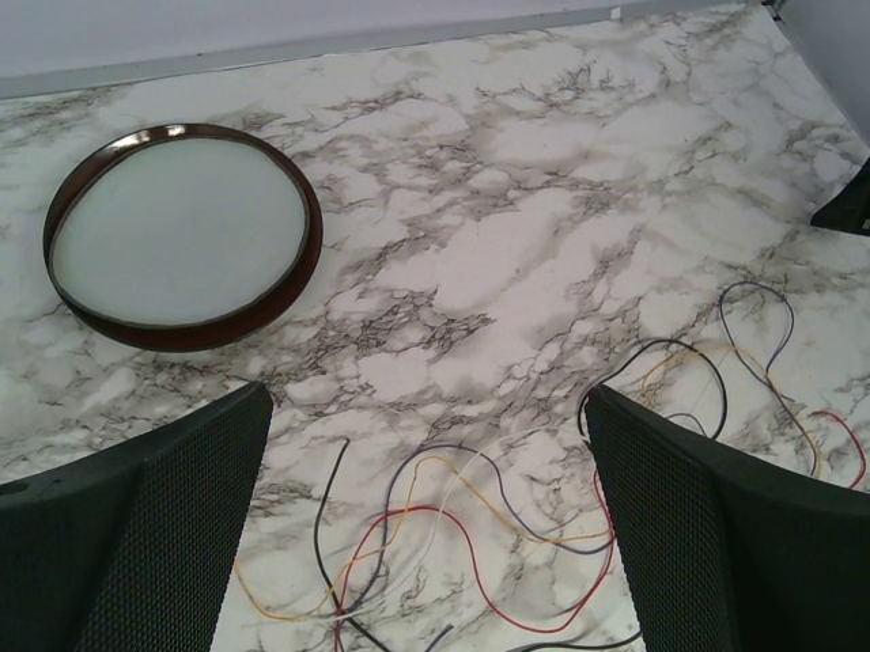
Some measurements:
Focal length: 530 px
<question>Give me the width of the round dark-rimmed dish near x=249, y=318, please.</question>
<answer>roughly 20.1 centimetres</answer>
